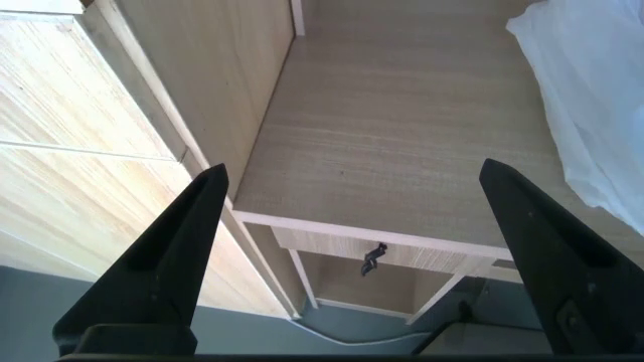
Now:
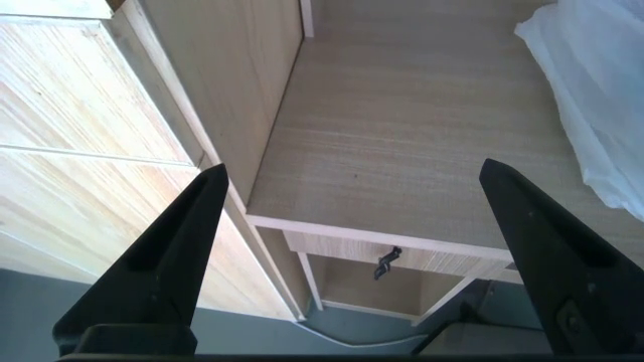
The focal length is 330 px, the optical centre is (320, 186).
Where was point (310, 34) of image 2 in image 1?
[301, 33]
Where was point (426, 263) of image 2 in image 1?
[413, 260]
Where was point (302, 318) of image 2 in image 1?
[297, 316]
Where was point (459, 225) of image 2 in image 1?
[443, 222]
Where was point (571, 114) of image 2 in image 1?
[555, 111]
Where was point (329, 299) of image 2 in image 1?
[324, 297]
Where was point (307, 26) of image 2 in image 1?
[298, 25]
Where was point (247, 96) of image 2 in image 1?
[232, 92]
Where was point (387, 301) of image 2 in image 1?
[382, 299]
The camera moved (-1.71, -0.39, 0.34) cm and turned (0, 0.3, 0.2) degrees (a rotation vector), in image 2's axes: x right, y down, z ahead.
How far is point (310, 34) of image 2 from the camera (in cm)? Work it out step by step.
Same point in image 1: (301, 33)
Lens distortion: small
Corrected for the turn = (301, 33) rotated by (0, -0.3, -0.2) degrees = (299, 33)
Shift in x = 299 - 310 = -11 px
Pixels from centre = 299 - 320 = -21 px
Depth = (focal length * move right - pixels from centre * move ahead) / shift = (330 * (-1.71) - (-21) * 0.34) / (-11) = (-564.3 - (-7.14)) / (-11) = -557.16 / (-11) = 50.7 cm
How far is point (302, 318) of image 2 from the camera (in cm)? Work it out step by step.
Same point in image 1: (297, 316)
Lens distortion: small
Corrected for the turn = (297, 316) rotated by (0, -0.3, -0.2) degrees = (296, 316)
Shift in x = 296 - 302 = -6 px, too small to triangulate
Estimated depth: about 91.1 cm
